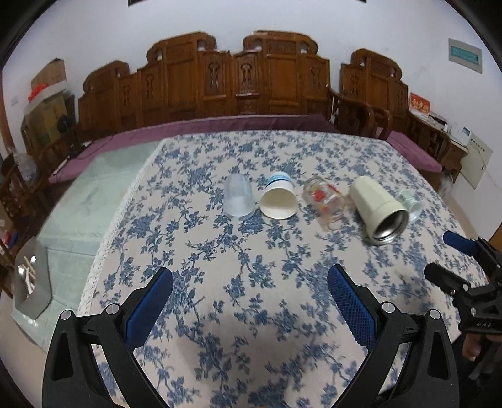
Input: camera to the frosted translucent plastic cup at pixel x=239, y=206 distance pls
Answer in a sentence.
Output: The camera is 391 mm from the frosted translucent plastic cup at pixel x=239, y=206.
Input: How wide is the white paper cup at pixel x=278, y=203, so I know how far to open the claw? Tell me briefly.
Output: Probably around 60 mm.
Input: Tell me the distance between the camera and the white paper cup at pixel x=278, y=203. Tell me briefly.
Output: Approximately 354 mm.
